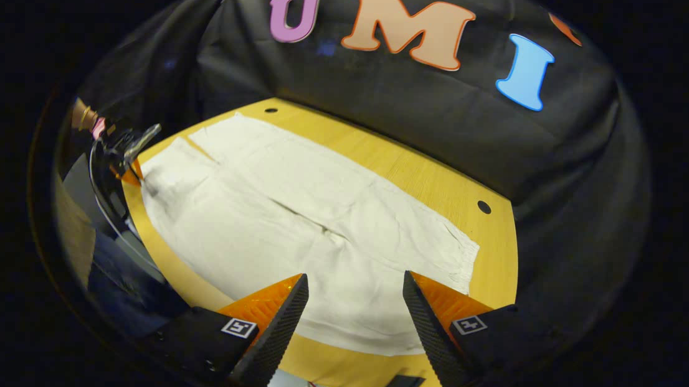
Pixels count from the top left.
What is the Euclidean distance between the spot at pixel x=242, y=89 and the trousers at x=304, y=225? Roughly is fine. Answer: 729mm
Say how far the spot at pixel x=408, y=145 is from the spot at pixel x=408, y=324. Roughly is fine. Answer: 601mm
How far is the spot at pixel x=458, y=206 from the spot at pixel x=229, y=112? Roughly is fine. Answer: 877mm
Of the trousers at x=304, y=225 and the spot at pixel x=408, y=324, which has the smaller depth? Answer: the spot at pixel x=408, y=324
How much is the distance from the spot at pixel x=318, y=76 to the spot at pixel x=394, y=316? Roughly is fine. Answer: 742mm
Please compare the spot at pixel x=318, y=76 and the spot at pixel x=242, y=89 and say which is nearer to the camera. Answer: the spot at pixel x=318, y=76
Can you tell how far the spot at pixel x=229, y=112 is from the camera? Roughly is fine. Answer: 635mm
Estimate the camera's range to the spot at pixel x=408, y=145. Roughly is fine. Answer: 646mm
